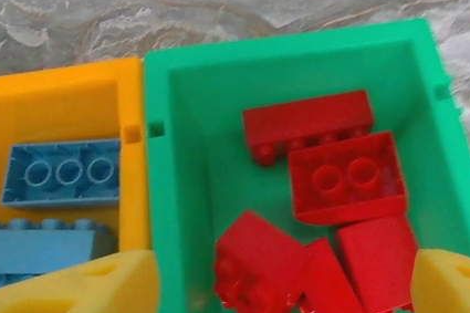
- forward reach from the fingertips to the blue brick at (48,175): 11.7 cm
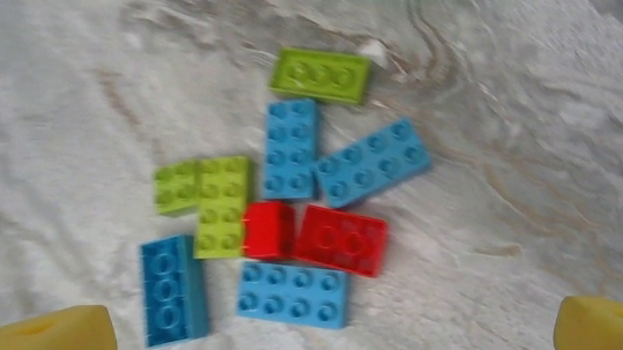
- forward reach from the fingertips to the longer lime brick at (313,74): 22.7 cm
